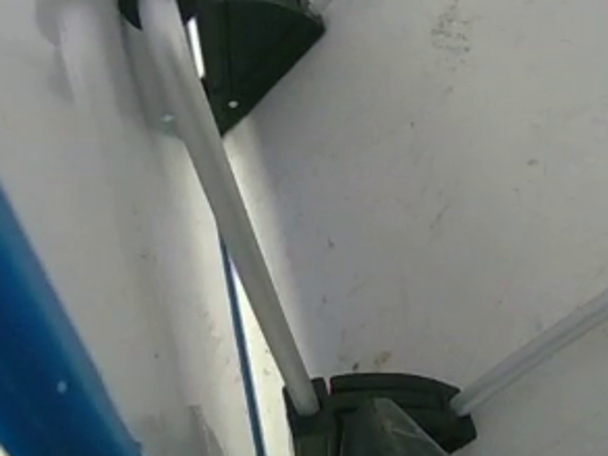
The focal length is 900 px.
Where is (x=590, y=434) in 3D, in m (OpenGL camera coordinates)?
(0.056, -0.041, -0.175)

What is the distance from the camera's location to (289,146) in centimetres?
28.8

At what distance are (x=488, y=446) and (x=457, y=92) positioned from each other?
9.6 centimetres

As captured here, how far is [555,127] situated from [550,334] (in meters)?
0.052

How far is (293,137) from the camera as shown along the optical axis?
0.947 feet

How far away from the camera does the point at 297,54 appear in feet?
0.984

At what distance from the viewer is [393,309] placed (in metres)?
0.228

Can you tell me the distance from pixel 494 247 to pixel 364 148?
6.3 cm

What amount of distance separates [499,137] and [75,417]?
183mm

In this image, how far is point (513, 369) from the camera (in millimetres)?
192

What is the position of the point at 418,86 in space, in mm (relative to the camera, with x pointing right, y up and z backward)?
(31, 39, -253)

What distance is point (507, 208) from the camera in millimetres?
213

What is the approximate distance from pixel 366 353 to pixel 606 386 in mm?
68

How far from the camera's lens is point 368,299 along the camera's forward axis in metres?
0.235

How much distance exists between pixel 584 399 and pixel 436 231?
0.063m

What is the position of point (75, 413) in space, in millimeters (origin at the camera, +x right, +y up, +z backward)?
(-14, -11, -54)

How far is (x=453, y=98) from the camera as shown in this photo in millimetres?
241

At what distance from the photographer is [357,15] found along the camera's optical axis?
0.287 meters
